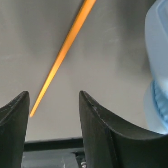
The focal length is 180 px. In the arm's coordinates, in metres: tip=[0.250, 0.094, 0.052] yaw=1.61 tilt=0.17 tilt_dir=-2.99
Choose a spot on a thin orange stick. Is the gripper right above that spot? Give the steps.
Thin orange stick: at (69, 37)
Spot straight below the gripper: (55, 65)
Error right in the picture ≈ 0.012 m
Error up in the picture ≈ 0.034 m
Picture right, in the arm's axes = (cos(yaw), sin(yaw)) = (cos(1.61), sin(1.61)) = (-0.039, 0.999)
Picture up, in the arm's axes = (-sin(yaw), cos(yaw)) = (-0.999, -0.039)
Move = error right * picture right + error up * picture up = 0.012 * (-0.039, 0.999) + 0.034 * (-0.999, -0.039) = (-0.034, 0.011) m
New position = tip + move = (0.250, 0.094) + (-0.034, 0.011) = (0.216, 0.105) m
Length of the move = sqrt((-0.034)^2 + 0.011^2) = 0.036 m
Lined up (within 0.02 m)? 0.036 >= 0.02, so no
